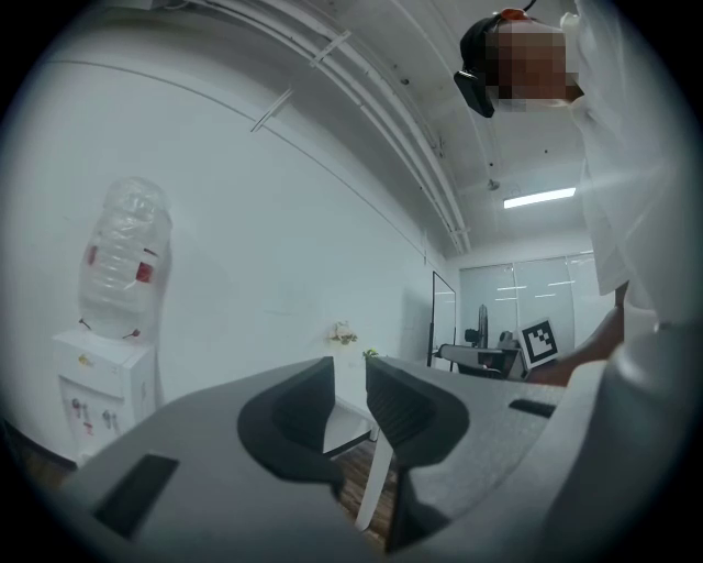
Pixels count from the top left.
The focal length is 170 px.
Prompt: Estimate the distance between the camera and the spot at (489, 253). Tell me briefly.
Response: 304cm or so.

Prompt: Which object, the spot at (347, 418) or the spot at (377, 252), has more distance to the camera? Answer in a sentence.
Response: The spot at (377, 252) is further.

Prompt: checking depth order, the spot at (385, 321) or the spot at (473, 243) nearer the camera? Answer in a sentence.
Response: The spot at (385, 321) is closest.

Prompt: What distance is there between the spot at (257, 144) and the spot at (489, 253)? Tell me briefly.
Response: 432cm

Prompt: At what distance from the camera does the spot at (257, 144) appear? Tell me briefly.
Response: Approximately 78cm.

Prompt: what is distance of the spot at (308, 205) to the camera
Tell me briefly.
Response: Around 103cm.

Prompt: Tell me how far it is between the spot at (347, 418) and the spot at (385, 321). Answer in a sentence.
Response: I'd say 90cm.

